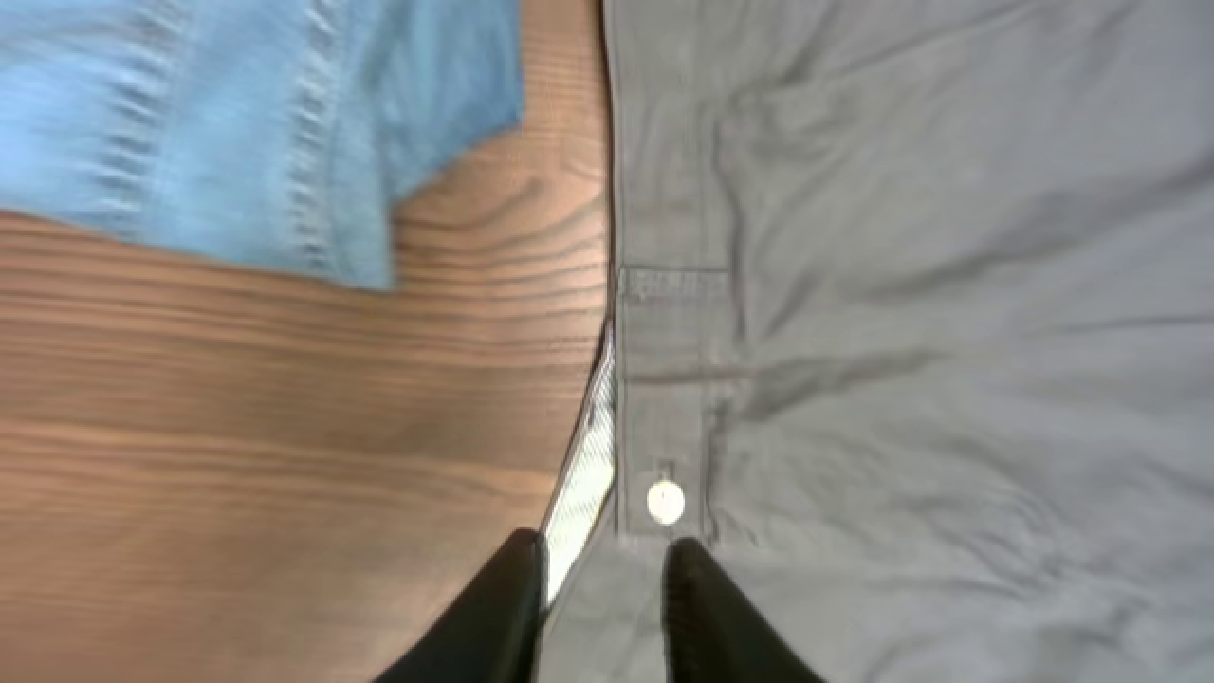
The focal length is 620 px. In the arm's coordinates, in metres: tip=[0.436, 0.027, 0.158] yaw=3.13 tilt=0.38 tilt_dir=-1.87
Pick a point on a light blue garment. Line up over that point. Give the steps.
Light blue garment: pixel (224, 126)
Going straight down, the gripper lands at: (561, 384)
Error right in the picture: about -0.113 m
Error up in the picture: about 0.093 m
Picture right, in the arm's axes = (cos(yaw), sin(yaw)) = (cos(3.13), sin(3.13)) = (-1.000, 0.012)
Picture up, in the arm's axes = (-sin(yaw), cos(yaw)) = (-0.012, -1.000)
Move = error right * picture right + error up * picture up = -0.113 * (-1.000, 0.012) + 0.093 * (-0.012, -1.000) = (0.112, -0.094) m
New position = tip + move = (0.436, 0.027) + (0.112, -0.094) = (0.548, -0.067) m
Length of the move = sqrt(0.112^2 + (-0.094)^2) = 0.146 m
Lined up to begin with (within 0.02 m)? 0.146 >= 0.02, so no
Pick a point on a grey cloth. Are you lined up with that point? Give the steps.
Grey cloth: pixel (917, 169)
Going straight down, the gripper lands at: (561, 384)
Error right in the picture: about 0.156 m
Error up in the picture: about 0.094 m
Picture right, in the arm's axes = (cos(yaw), sin(yaw)) = (cos(3.13), sin(3.13)) = (-1.000, 0.012)
Picture up, in the arm's axes = (-sin(yaw), cos(yaw)) = (-0.012, -1.000)
Move = error right * picture right + error up * picture up = 0.156 * (-1.000, 0.012) + 0.094 * (-0.012, -1.000) = (-0.157, -0.092) m
New position = tip + move = (0.436, 0.027) + (-0.157, -0.092) = (0.279, -0.065) m
Length of the move = sqrt((-0.157)^2 + (-0.092)^2) = 0.182 m
Lined up (within 0.02 m)? 0.182 >= 0.02, so no
